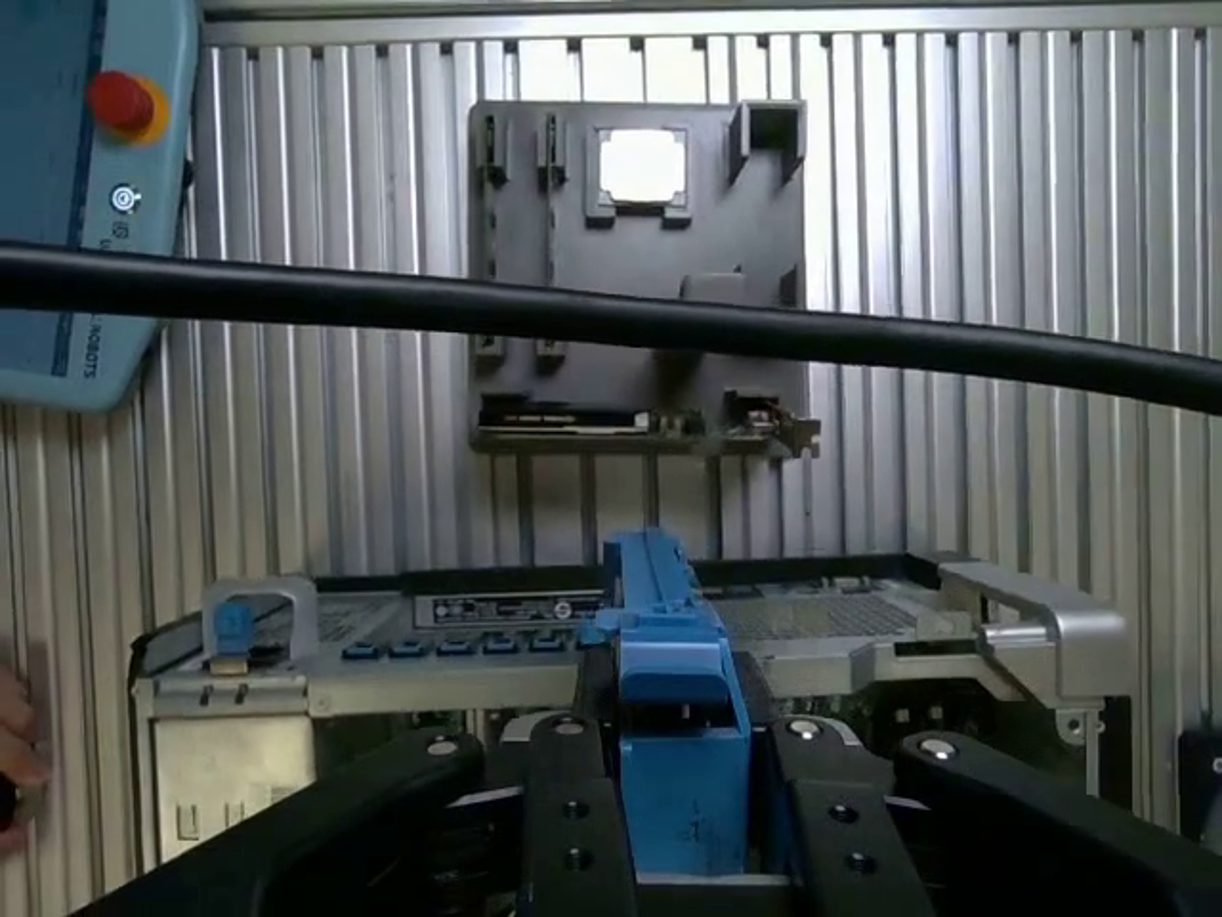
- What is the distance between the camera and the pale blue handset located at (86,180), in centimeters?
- 42.9 centimeters
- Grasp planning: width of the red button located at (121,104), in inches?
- 1.3 inches
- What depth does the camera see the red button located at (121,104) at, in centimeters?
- 40.4 centimeters
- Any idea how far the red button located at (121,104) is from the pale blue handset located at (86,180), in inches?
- 2.2 inches
